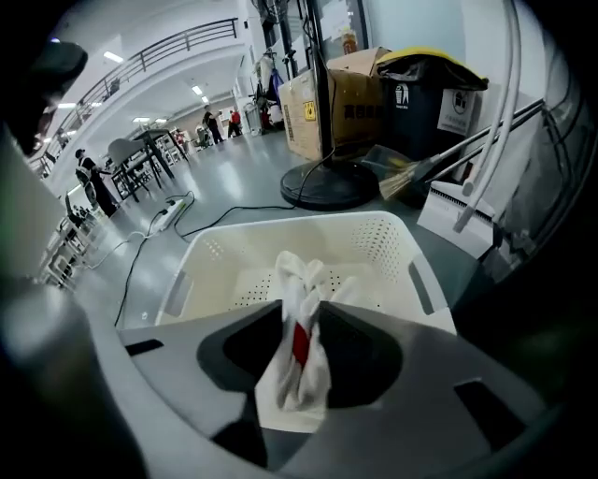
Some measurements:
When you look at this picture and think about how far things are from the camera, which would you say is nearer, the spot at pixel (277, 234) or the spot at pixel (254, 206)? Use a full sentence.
Of the spot at pixel (277, 234) and the spot at pixel (254, 206), the camera is closer to the spot at pixel (277, 234).

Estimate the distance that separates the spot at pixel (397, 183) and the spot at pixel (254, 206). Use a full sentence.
The straight-line distance between the spot at pixel (397, 183) and the spot at pixel (254, 206) is 19.7 in.

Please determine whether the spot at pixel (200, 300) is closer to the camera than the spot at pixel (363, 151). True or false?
true

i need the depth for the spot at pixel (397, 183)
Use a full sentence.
The range from the camera to the spot at pixel (397, 183) is 13.1 in.

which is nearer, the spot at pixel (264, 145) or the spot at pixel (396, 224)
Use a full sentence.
Between the spot at pixel (396, 224) and the spot at pixel (264, 145), the nearer to the camera turns out to be the spot at pixel (396, 224).

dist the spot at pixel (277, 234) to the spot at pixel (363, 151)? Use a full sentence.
The spot at pixel (277, 234) and the spot at pixel (363, 151) sit about 34.5 in from each other.

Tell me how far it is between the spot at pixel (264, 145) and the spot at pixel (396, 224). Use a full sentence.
Going straight from the spot at pixel (264, 145) to the spot at pixel (396, 224) covers 67.2 in.

